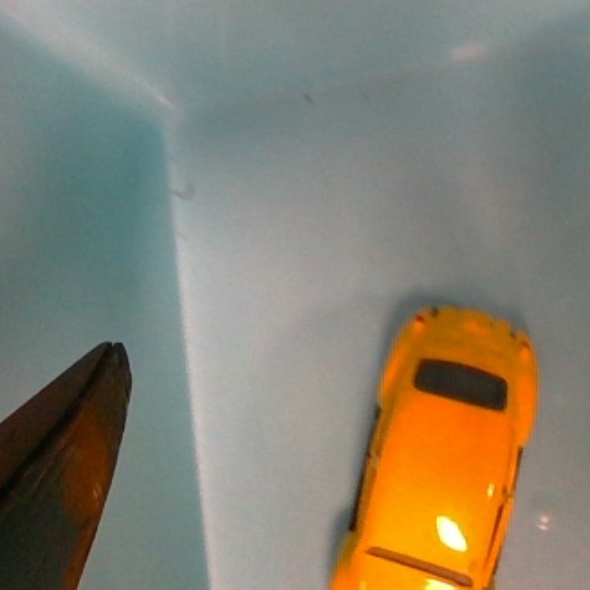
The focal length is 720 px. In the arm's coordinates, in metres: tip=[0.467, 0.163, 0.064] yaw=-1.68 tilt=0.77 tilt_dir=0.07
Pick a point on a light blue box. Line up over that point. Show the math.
Light blue box: pixel (488, 60)
Where the gripper would land: (431, 358)
Offset right in the picture ≈ 0.019 m
Offset up in the picture ≈ 0.101 m
Picture right, in the arm's axes = (cos(yaw), sin(yaw)) = (cos(-1.68), sin(-1.68)) = (-0.109, -0.994)
Picture up, in the arm's axes = (-sin(yaw), cos(yaw)) = (0.994, -0.109)
Move = offset right × picture right + offset up × picture up = 0.019 × (-0.109, -0.994) + 0.101 × (0.994, -0.109) = (0.098, -0.030) m
Target = tip + move = (0.467, 0.163) + (0.098, -0.030) = (0.565, 0.133) m
Distance to move = √(0.098² + (-0.030)²) = 0.102 m
Lined up before the move (within 0.02 m)? 0.102 ≥ 0.02, so no
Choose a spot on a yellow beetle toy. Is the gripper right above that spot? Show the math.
Yellow beetle toy: pixel (437, 466)
Where the gripper would land: (431, 358)
Offset right in the picture ≈ 0.001 m
Offset up in the picture ≈ -0.029 m
Picture right, in the arm's axes = (cos(yaw), sin(yaw)) = (cos(-1.68), sin(-1.68)) = (-0.109, -0.994)
Picture up, in the arm's axes = (-sin(yaw), cos(yaw)) = (0.994, -0.109)
Move = offset right × picture right + offset up × picture up = 0.001 × (-0.109, -0.994) + (-0.029) × (0.994, -0.109) = (-0.029, 0.002) m
Target = tip + move = (0.467, 0.163) + (-0.029, 0.002) = (0.438, 0.165) m
Distance to move = √((-0.029)² + 0.002²) = 0.029 m
Lined up (within 0.02 m)? 0.029 ≥ 0.02, so no
